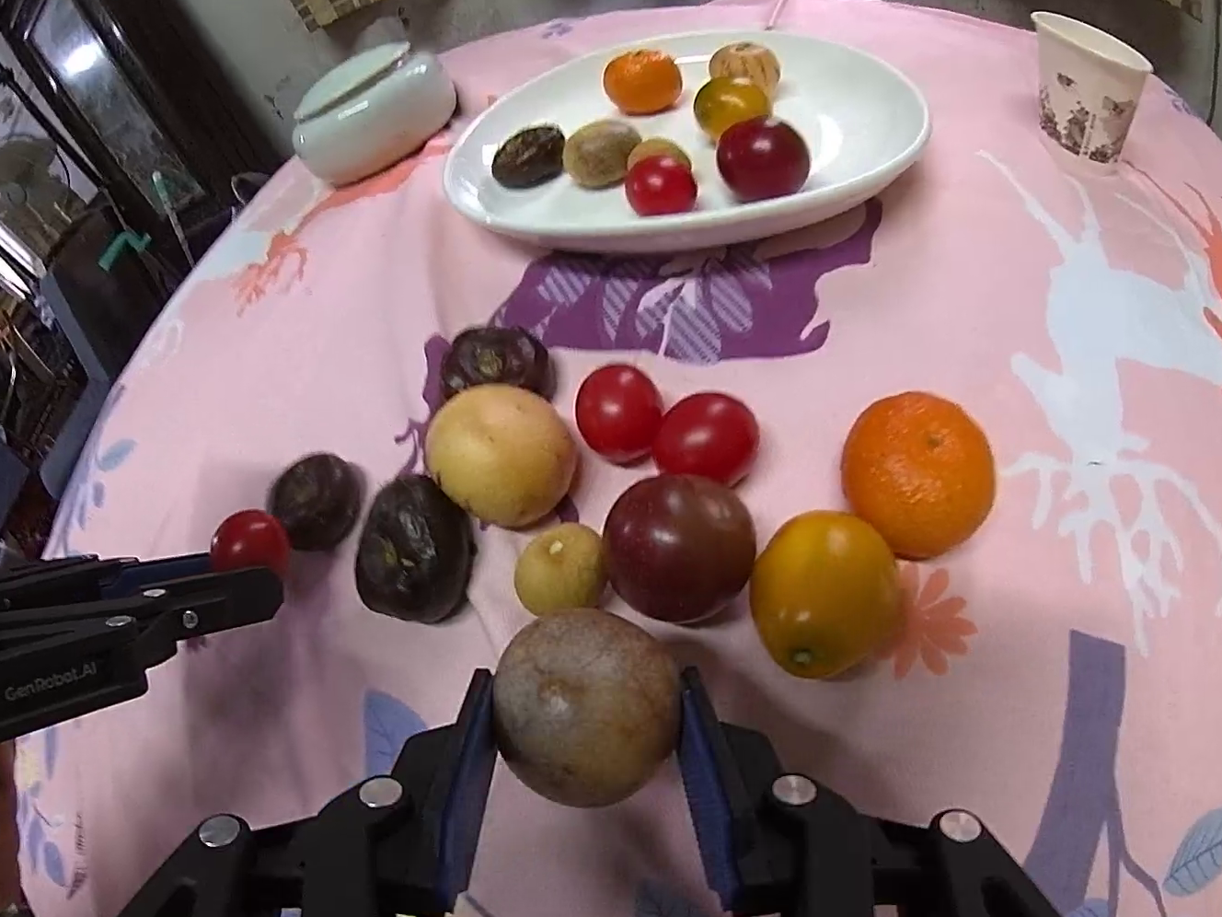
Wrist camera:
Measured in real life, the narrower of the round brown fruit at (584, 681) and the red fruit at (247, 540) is the red fruit.
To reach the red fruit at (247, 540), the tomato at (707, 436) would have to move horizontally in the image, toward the left.
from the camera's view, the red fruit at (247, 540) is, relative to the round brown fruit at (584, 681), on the left.
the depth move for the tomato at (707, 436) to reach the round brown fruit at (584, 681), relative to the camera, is closer
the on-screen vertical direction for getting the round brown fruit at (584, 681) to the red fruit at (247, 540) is up
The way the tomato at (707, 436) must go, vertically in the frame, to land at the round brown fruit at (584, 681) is down.
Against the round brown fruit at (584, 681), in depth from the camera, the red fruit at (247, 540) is farther.
